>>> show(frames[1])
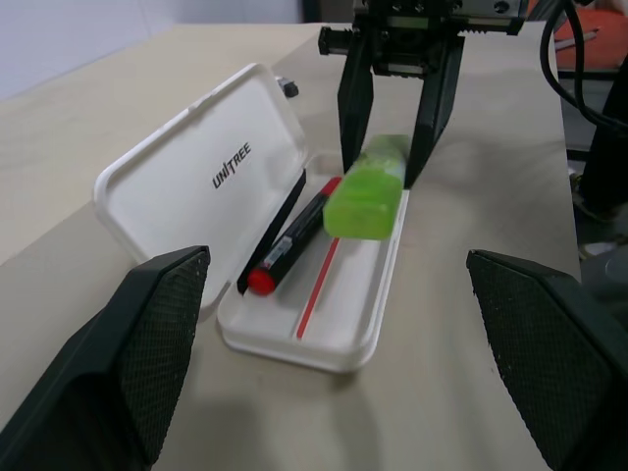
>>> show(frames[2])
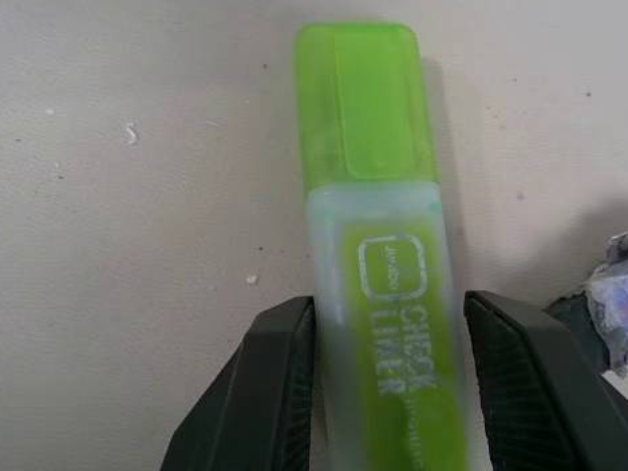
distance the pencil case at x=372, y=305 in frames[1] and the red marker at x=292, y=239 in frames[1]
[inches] 2.8 inches
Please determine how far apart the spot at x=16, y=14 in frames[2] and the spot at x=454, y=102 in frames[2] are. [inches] 3.7 inches
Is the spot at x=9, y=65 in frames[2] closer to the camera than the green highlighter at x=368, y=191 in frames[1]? Yes
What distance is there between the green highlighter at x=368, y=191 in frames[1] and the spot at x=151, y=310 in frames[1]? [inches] 4.6 inches
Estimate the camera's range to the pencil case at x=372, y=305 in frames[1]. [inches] 8.0 inches
